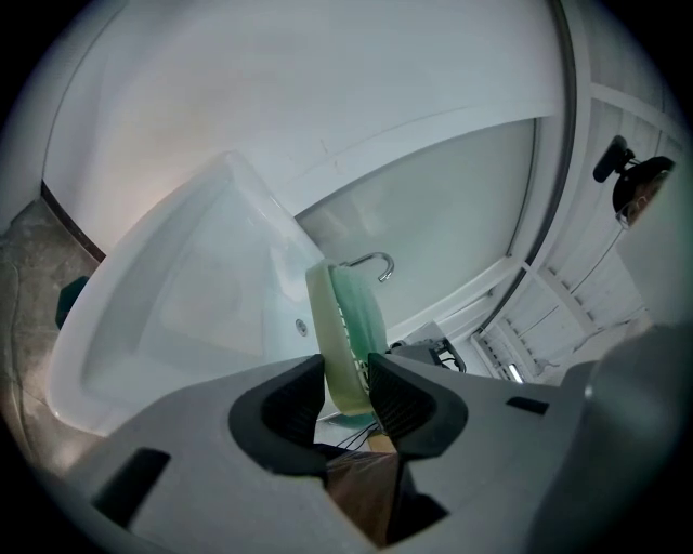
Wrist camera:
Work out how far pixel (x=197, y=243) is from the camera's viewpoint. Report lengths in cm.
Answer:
It's about 17 cm away.
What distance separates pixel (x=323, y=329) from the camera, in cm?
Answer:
Somewhere near 12 cm.
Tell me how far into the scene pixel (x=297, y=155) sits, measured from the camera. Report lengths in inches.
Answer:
I'd say 14 in.
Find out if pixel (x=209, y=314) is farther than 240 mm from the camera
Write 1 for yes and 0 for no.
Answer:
0
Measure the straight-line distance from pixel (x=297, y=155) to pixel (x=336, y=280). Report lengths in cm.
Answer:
Somewhere around 42 cm.
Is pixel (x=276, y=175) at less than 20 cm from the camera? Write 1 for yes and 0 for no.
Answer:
0
